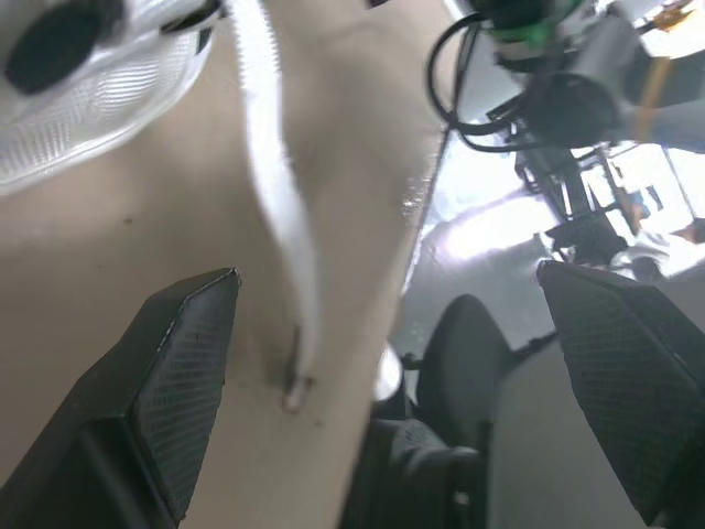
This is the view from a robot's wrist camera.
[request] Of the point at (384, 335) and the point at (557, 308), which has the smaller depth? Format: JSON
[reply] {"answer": "point at (557, 308)"}
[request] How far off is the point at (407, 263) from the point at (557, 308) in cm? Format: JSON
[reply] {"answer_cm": 14.7}
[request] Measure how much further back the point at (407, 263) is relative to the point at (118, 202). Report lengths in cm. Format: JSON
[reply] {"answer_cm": 11.3}
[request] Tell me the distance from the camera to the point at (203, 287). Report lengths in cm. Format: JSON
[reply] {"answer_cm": 8.1}
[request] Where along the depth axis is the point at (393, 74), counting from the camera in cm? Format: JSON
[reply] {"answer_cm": 33.6}
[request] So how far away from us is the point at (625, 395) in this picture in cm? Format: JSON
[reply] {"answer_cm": 7.2}
